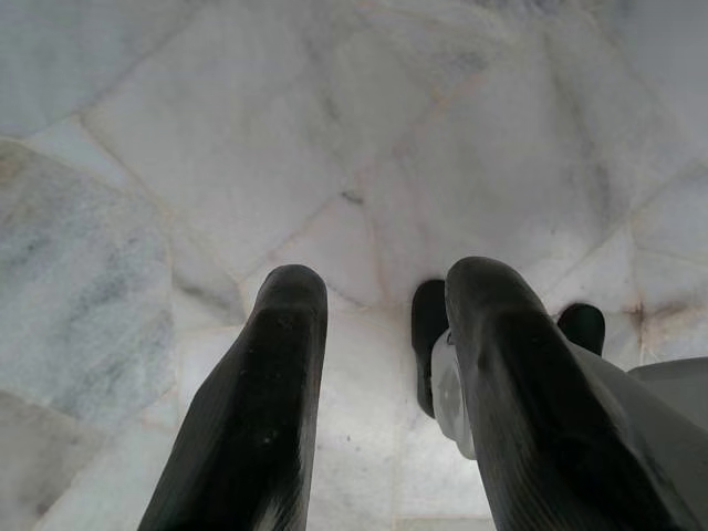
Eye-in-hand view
The picture puts the surface at <444, 210> at a depth of 25 inches.
From the viewpoint of this photo, the surface at <52, 250> is 25 inches away.
Measured from the camera, the surface at <600, 108> is 25 inches away.
Depth comparison of the surface at <314, 397> and the surface at <407, 172>: the farther is the surface at <407, 172>.
The z-distance from the camera to the surface at <635, 63> is 25 inches.
The estimated depth of the surface at <396, 181> from the camera is 25 inches.
